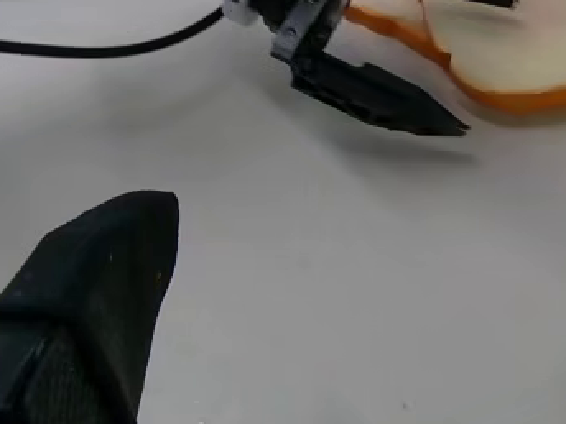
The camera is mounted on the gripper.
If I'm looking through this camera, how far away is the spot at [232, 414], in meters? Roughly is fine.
0.22 metres.
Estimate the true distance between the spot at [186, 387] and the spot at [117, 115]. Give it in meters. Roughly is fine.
0.16 metres.
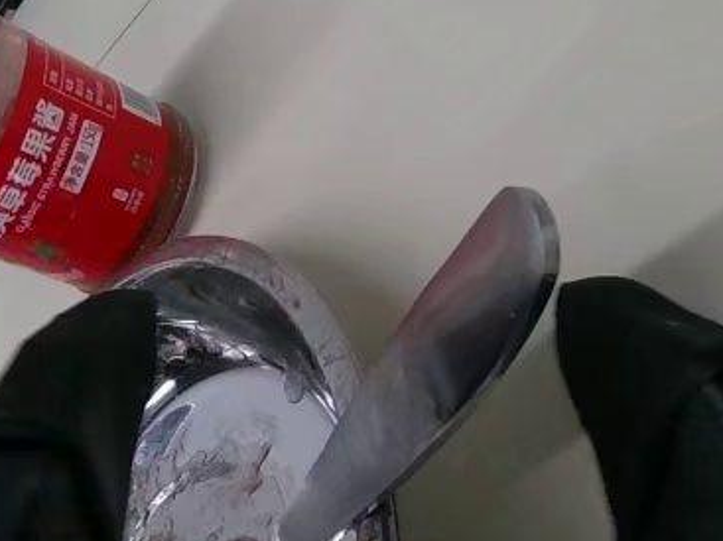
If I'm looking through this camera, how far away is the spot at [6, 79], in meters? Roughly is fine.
0.17 metres.
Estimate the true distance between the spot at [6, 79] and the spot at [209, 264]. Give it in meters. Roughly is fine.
0.07 metres.
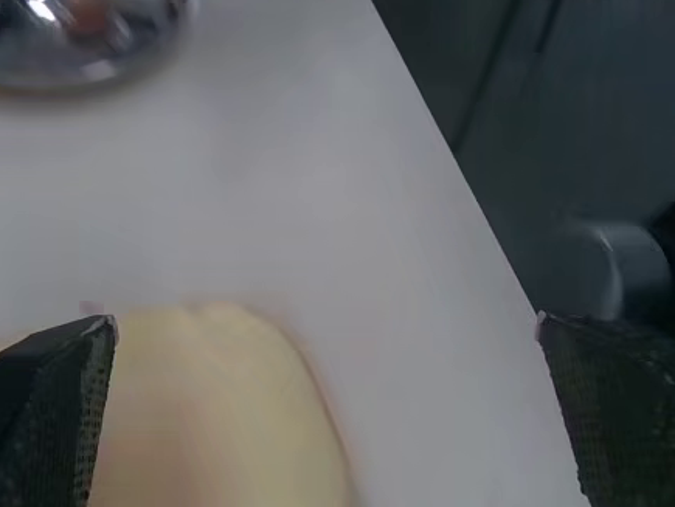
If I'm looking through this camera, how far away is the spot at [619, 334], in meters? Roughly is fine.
0.09 metres.
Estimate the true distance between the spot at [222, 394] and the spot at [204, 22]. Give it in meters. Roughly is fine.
0.24 metres.
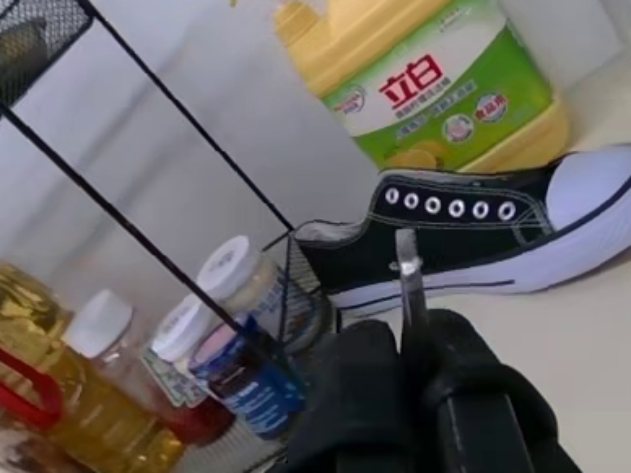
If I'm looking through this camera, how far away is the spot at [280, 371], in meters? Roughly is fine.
0.43 metres.
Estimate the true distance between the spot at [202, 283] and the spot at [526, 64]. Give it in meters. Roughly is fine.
0.28 metres.
